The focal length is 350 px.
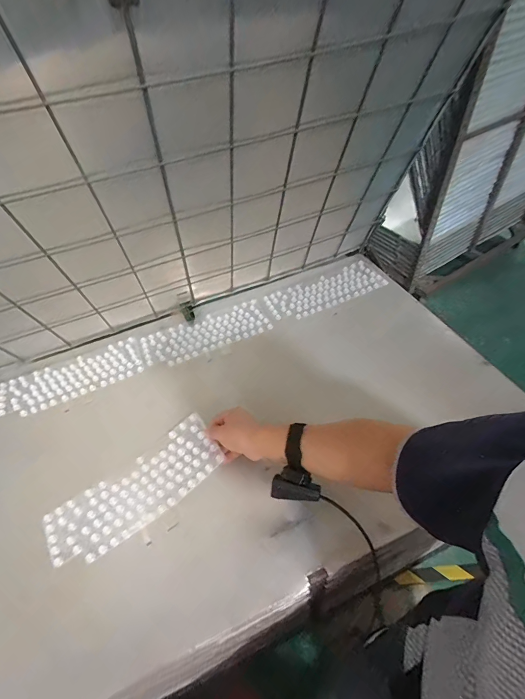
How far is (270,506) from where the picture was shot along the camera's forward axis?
0.543 meters

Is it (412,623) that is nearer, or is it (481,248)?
(412,623)

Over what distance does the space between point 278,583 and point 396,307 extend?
0.572 m

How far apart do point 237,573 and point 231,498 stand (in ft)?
0.333

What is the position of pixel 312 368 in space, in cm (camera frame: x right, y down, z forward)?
(11.0, 4.3, 76.4)

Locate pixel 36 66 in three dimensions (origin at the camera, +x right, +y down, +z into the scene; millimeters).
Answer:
(-204, -254, 313)

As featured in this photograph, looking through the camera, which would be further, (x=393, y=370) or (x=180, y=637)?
(x=393, y=370)

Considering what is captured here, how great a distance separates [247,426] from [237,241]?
35.7 centimetres

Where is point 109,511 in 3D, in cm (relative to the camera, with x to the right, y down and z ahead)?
(-24.8, 26.4, 56.4)

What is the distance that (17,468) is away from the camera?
60.4 centimetres

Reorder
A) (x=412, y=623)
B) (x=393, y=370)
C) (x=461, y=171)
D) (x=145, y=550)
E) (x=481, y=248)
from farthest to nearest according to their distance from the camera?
1. (x=481, y=248)
2. (x=461, y=171)
3. (x=393, y=370)
4. (x=145, y=550)
5. (x=412, y=623)

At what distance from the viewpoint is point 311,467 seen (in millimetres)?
479

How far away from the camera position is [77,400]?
0.714 m

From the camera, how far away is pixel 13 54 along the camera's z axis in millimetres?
293

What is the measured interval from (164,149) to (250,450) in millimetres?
432

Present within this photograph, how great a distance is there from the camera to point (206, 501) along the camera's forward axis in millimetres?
552

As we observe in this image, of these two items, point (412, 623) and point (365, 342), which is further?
point (365, 342)

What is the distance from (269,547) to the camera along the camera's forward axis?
1.688 feet

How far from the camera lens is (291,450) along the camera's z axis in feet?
1.636

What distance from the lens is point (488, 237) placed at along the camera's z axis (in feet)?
4.987

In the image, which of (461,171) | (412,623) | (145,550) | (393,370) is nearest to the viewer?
(412,623)

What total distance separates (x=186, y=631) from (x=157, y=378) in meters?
0.438

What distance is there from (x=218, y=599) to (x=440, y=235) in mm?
1426
